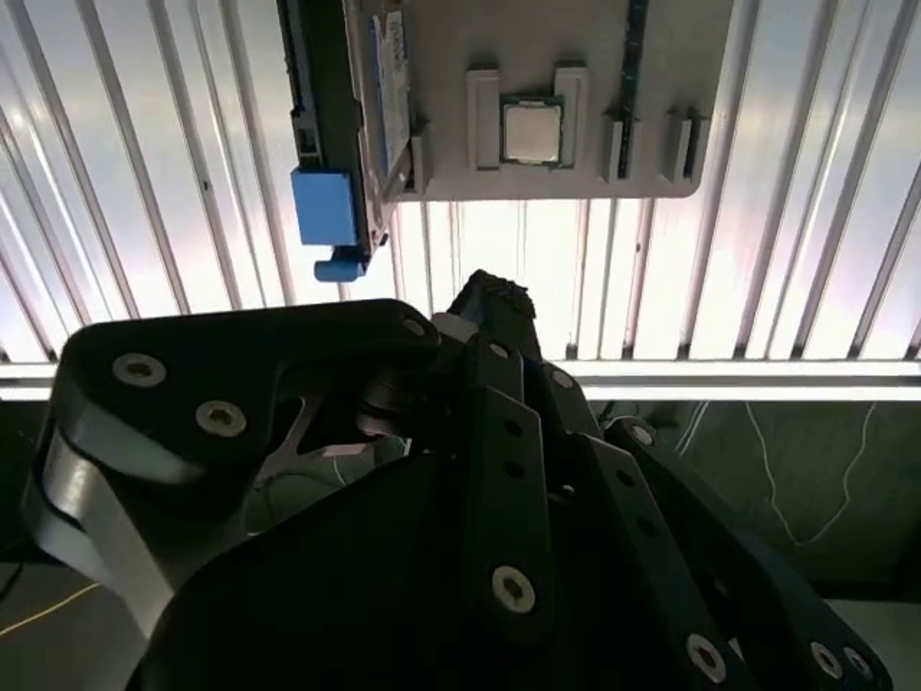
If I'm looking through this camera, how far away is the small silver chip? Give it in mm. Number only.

317

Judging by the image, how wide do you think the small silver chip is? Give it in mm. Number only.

31

